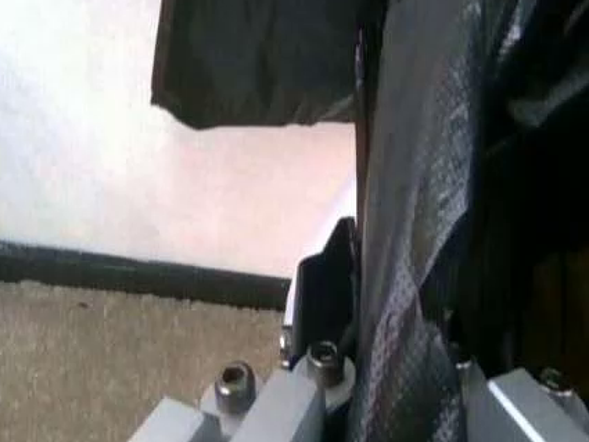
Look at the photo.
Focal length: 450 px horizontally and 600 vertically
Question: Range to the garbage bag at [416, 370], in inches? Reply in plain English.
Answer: It's about 3.2 inches away.

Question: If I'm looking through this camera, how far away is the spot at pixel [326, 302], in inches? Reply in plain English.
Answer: Looks like 4.5 inches.

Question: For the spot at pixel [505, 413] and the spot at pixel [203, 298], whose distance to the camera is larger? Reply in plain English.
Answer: I'd go with the spot at pixel [203, 298].

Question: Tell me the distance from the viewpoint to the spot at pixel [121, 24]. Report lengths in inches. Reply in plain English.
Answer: Estimated at 12.5 inches.

